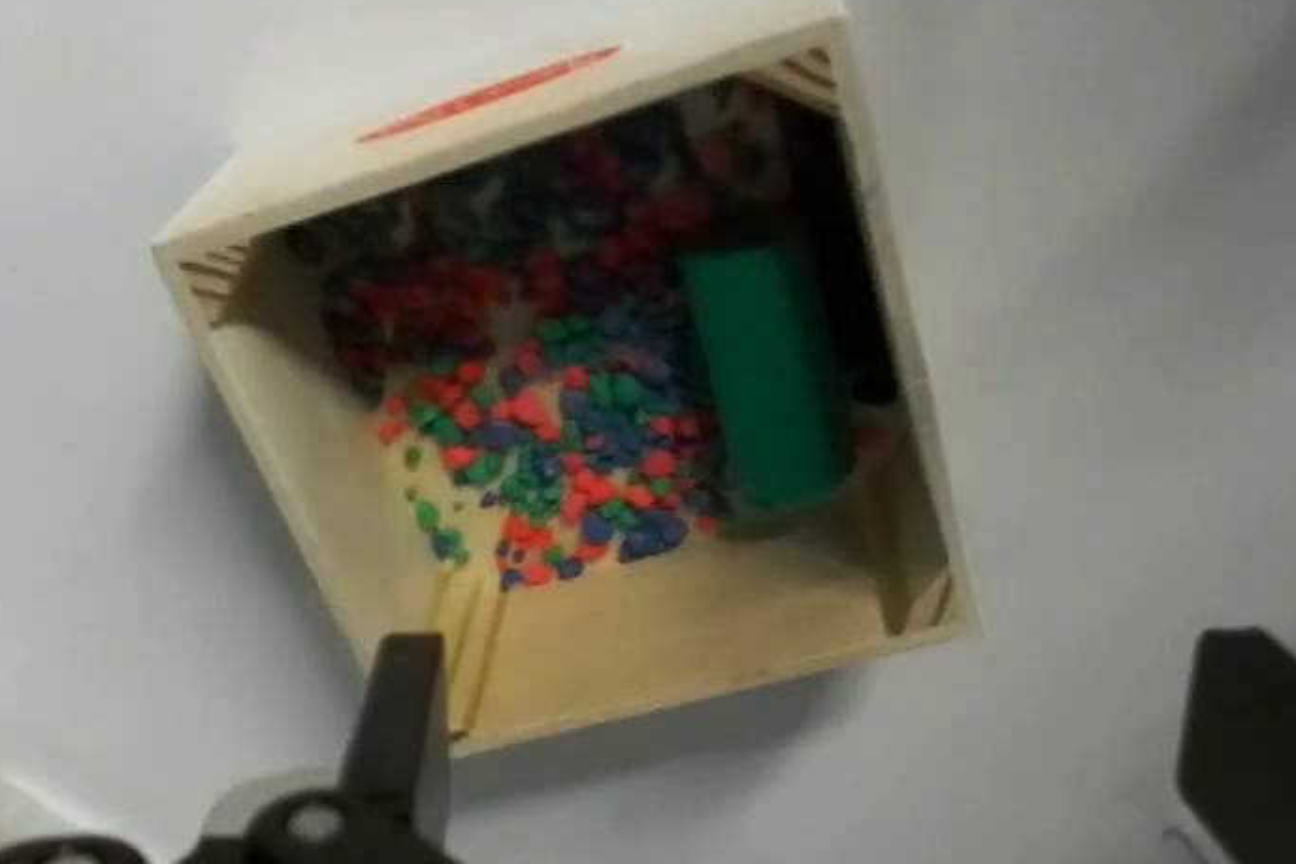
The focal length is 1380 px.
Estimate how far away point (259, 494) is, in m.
0.353
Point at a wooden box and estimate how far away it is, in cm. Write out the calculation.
Pixel: (797, 599)
Endpoints: (488, 86), (647, 709)
Apparent span = √((647 - 488)² + (709 - 86)²) = 643 px
Real span ≈ 13.6 cm
Distance = focal length · real span / apparent span = 1380 · 13.6 / 643 = 29.2 cm
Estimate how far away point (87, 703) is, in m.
0.393
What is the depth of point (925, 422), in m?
0.265
